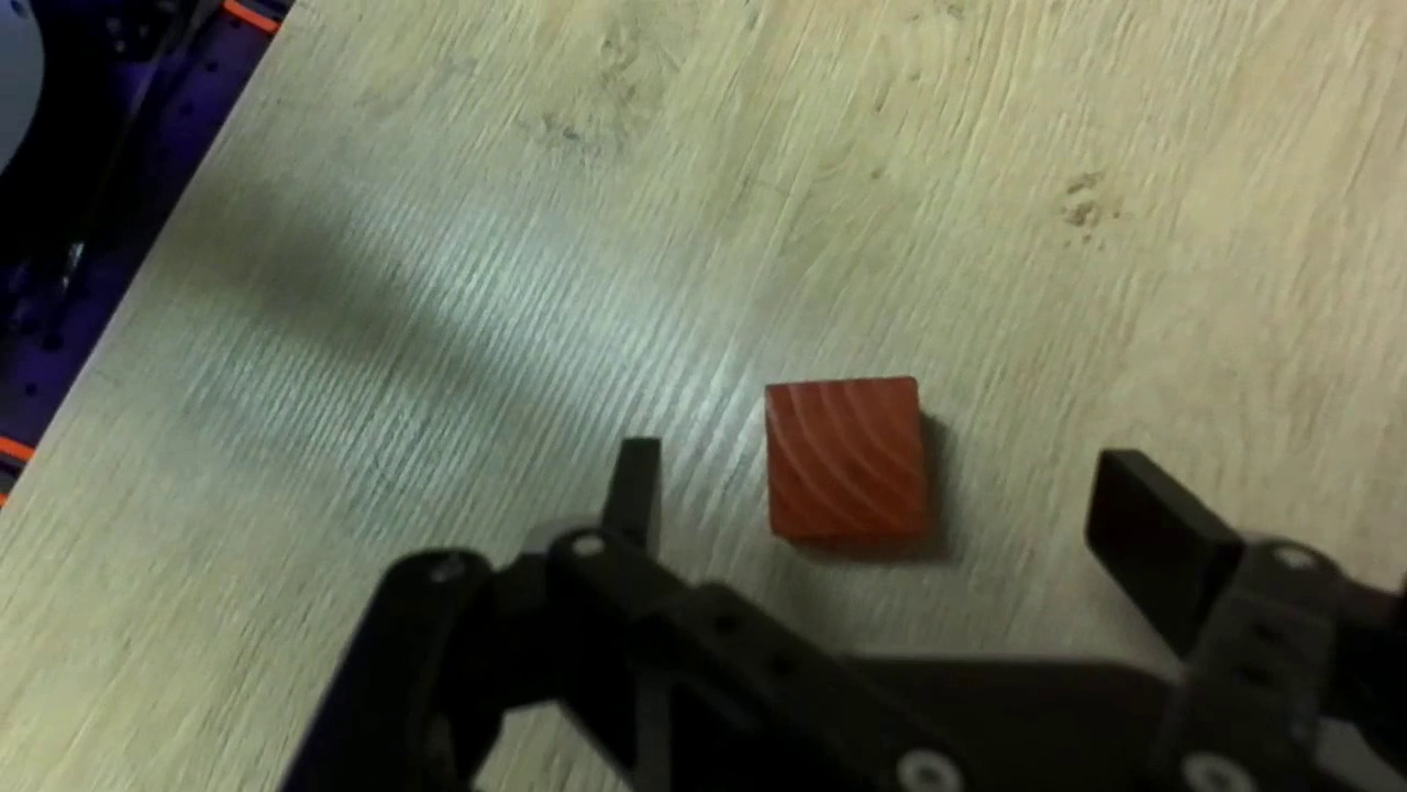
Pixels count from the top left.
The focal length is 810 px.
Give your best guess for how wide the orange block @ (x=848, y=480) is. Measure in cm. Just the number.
4.1
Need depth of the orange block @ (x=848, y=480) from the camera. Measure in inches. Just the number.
8.3
